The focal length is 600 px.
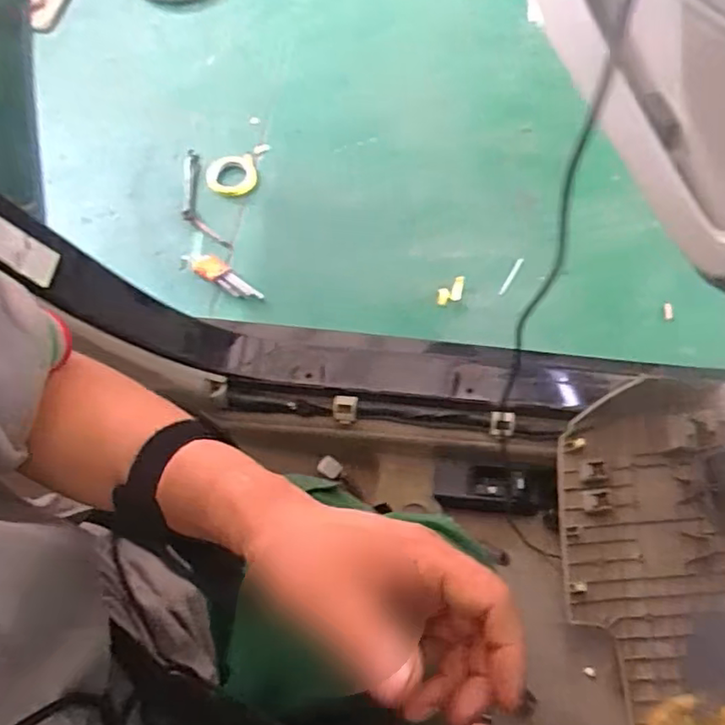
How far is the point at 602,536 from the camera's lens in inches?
28.53

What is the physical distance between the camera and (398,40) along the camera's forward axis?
157.8cm

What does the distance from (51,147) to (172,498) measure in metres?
1.431

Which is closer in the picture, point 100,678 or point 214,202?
point 100,678

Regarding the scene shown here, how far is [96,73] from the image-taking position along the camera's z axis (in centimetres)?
163.1

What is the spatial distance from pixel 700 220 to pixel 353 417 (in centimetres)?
52.1

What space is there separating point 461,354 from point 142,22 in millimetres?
1328

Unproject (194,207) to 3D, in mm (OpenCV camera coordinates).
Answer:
(-343, -320, 1412)

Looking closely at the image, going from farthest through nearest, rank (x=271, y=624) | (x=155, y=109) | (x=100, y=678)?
1. (x=155, y=109)
2. (x=271, y=624)
3. (x=100, y=678)

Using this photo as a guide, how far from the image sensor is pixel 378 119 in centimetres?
148.7

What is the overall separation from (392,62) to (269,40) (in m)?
0.316

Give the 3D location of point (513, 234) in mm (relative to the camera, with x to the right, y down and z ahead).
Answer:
(326, -263, 1279)

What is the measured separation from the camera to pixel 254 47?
1.621 m

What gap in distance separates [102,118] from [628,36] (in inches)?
47.48

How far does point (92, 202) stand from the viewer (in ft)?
4.760

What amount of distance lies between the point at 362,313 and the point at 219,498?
37.21 inches

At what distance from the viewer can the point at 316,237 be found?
1.348m

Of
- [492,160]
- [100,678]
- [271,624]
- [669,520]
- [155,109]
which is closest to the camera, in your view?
[100,678]

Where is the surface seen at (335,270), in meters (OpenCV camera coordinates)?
(-0.045, -0.180, 1.299)

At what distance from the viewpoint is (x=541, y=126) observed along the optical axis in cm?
144.0

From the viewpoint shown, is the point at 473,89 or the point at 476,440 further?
the point at 473,89

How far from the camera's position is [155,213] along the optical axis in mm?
1429
